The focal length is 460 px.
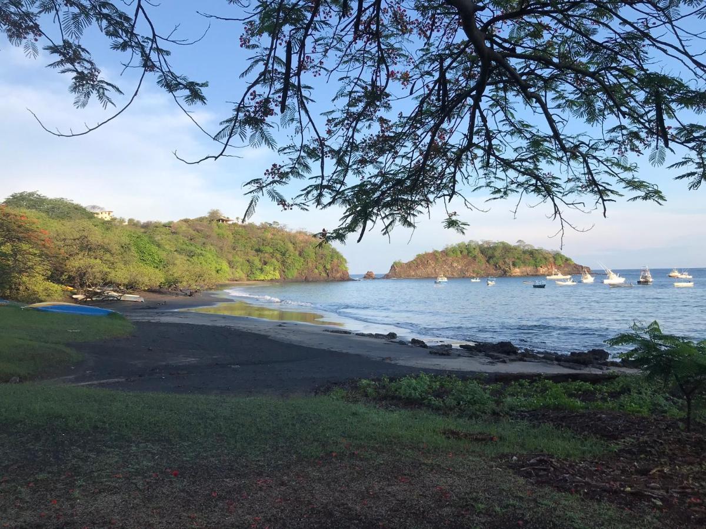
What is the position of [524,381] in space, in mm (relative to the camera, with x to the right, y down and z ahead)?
(3628, 2471, 9727)

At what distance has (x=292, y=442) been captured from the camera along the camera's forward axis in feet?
17.3

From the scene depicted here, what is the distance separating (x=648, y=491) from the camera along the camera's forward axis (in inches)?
149

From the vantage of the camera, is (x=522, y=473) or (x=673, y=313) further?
(x=673, y=313)

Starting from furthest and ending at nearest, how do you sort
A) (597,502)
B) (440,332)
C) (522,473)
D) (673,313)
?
(673,313)
(440,332)
(522,473)
(597,502)

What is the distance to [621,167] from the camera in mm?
4902

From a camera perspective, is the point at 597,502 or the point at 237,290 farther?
the point at 237,290

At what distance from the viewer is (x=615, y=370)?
1477 cm

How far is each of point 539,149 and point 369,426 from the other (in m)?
4.00

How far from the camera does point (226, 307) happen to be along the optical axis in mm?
37625

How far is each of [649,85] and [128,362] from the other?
12928mm

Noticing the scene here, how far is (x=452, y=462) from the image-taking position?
4.62 m

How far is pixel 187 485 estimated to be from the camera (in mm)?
4004

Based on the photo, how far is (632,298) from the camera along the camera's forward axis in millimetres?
47125

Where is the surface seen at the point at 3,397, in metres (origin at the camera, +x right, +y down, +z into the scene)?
(-5.02, 1.91, 6.61)

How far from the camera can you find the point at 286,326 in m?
25.7

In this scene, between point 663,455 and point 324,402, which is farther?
point 324,402

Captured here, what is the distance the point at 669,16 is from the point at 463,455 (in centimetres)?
447

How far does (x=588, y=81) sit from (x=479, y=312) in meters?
35.5

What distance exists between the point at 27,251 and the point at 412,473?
2469 centimetres

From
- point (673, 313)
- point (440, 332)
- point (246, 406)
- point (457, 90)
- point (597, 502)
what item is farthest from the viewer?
point (673, 313)

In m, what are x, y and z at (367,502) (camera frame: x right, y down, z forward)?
(0.12, 1.91, 3.69)

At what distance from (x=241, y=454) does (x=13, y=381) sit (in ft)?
24.7
